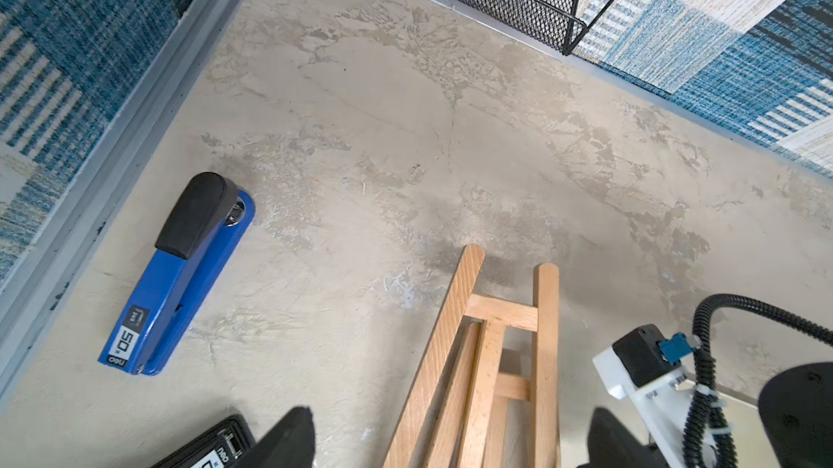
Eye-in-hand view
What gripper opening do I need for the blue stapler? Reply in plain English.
Close to 50 mm.

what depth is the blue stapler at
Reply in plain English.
I'd estimate 270 mm.

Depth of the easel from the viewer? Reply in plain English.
294 mm or so.

